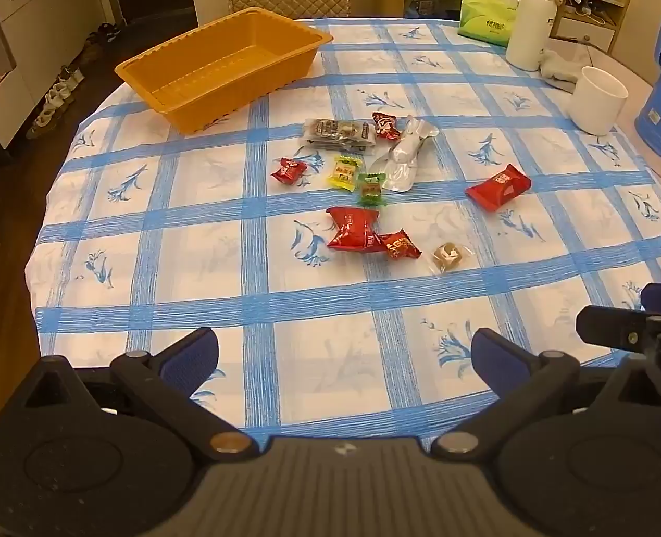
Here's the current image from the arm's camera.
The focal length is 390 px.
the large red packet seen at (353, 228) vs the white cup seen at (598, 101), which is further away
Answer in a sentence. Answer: Of the two, the large red packet seen at (353, 228) and the white cup seen at (598, 101), the farther is the white cup.
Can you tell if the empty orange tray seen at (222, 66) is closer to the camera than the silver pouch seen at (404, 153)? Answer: no
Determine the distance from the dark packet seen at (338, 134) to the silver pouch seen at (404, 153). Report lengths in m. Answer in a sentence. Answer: The dark packet seen at (338, 134) and the silver pouch seen at (404, 153) sit about 0.081 meters from each other.
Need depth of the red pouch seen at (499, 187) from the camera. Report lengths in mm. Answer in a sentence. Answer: The red pouch seen at (499, 187) has a depth from the camera of 377 millimeters.
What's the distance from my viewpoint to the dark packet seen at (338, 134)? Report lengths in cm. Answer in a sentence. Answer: The estimated depth of the dark packet seen at (338, 134) from the camera is 42.9 centimeters.
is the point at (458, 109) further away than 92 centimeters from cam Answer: no
